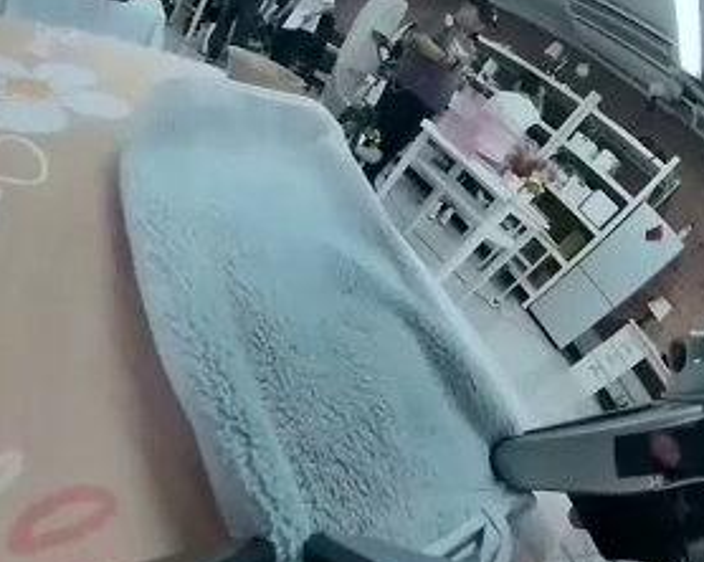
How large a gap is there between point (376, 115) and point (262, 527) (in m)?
2.664

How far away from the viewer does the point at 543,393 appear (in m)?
2.715

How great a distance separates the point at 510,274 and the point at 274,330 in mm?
4154

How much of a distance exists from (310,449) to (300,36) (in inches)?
219.58

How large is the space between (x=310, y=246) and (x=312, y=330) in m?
0.057

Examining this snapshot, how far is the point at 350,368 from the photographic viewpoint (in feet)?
0.510

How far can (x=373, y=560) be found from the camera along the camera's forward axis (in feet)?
0.256

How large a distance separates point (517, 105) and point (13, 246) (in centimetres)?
363.3

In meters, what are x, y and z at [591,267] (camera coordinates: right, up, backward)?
(2.238, 0.184, -3.433)

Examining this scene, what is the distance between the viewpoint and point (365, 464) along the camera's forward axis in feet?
0.440

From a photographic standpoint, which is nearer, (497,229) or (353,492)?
(353,492)

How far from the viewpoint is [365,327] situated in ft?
0.577

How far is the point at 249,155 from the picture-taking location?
0.779 feet

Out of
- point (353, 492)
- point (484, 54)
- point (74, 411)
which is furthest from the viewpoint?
point (484, 54)

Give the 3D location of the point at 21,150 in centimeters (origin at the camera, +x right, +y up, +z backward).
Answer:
(-19.7, 9.0, -18.2)

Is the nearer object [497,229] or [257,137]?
[257,137]

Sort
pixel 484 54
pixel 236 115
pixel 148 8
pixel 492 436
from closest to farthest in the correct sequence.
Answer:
pixel 492 436 → pixel 236 115 → pixel 148 8 → pixel 484 54

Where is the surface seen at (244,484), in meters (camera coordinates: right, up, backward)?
(-0.032, -0.063, -0.103)

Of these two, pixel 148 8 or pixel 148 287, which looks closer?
pixel 148 287

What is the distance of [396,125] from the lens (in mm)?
2548

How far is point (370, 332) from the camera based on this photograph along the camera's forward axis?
175 mm

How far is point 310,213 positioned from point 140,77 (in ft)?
1.055

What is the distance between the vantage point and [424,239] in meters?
3.331
